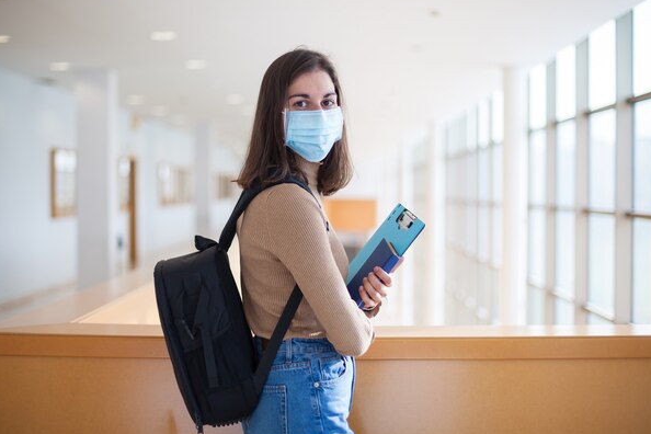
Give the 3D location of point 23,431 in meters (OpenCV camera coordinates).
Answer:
(-1.13, 0.80, 2.35)

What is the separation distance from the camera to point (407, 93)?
1202cm

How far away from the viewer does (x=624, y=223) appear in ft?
22.0

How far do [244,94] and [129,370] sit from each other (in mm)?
10201

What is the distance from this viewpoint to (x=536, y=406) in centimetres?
233

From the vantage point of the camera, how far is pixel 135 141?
15867 mm

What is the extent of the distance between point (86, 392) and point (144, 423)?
0.25 m

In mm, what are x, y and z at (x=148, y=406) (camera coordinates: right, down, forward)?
(-659, 704, 2339)

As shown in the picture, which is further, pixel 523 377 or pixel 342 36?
pixel 342 36

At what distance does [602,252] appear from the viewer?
7.39 meters

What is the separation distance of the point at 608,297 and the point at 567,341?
18.6ft

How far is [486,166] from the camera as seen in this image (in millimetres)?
13064

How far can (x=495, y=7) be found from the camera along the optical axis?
239 inches

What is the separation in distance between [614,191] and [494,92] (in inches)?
205

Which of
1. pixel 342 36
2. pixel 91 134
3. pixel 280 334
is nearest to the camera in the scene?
pixel 280 334

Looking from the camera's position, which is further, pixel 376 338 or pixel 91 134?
pixel 91 134

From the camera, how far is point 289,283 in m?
1.49

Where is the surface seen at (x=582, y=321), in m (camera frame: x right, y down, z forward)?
(3.20, 1.30, 7.86)

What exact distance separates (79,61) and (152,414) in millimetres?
7714

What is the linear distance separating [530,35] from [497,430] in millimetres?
5907

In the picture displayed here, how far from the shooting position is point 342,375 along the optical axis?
5.11ft

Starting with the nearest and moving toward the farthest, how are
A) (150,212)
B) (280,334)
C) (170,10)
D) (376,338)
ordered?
(280,334), (376,338), (170,10), (150,212)

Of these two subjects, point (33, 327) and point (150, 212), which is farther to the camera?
point (150, 212)
